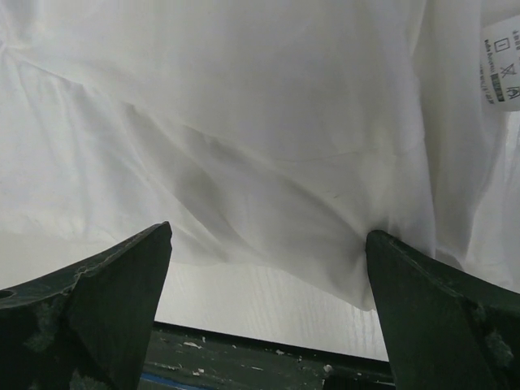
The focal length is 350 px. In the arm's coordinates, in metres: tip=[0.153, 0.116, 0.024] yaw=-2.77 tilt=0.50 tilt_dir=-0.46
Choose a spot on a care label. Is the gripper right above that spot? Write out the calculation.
Care label: pixel (512, 65)
Where the gripper would land: (273, 226)
Error right in the picture ≈ 0.073 m
Error up in the picture ≈ 0.071 m
Picture right, in the arm's axes = (cos(yaw), sin(yaw)) = (cos(-2.77), sin(-2.77)) = (-0.932, -0.363)
Picture up, in the arm's axes = (-sin(yaw), cos(yaw)) = (0.363, -0.932)
Move = error right × picture right + error up × picture up = 0.073 × (-0.932, -0.363) + 0.071 × (0.363, -0.932) = (-0.042, -0.093) m
Goal = tip + move = (0.153, 0.116) + (-0.042, -0.093) = (0.111, 0.023) m
Distance to move = √((-0.042)² + (-0.093)²) = 0.102 m
Lined up (within 0.02 m)? 0.102 ≥ 0.02, so no
